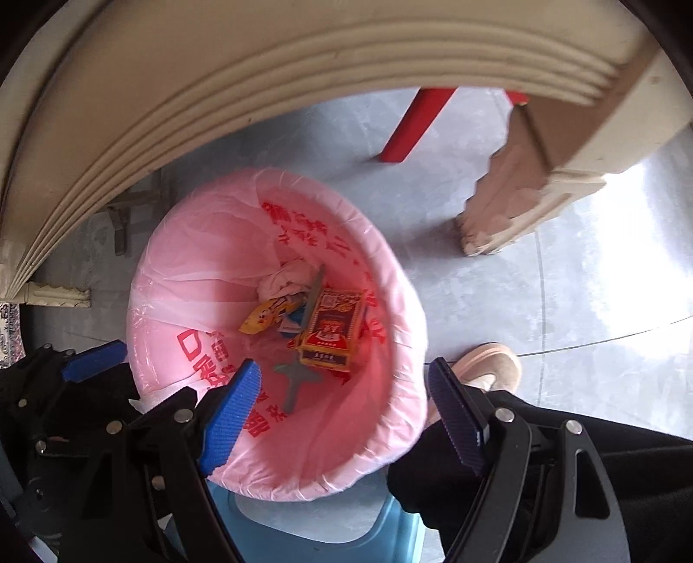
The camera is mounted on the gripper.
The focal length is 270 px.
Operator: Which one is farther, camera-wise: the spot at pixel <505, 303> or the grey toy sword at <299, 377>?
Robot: the spot at pixel <505, 303>
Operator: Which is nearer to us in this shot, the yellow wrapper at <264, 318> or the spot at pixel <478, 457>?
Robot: the spot at pixel <478, 457>
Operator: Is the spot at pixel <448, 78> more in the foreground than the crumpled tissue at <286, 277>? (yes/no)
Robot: yes
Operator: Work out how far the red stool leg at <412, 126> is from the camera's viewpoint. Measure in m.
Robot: 0.321 m
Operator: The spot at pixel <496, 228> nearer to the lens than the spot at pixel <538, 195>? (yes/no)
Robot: no
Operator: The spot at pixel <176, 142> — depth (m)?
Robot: 0.084 m
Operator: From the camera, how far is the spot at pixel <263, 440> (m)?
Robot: 0.231 m
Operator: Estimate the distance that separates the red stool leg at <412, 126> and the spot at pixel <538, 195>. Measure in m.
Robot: 0.244 m
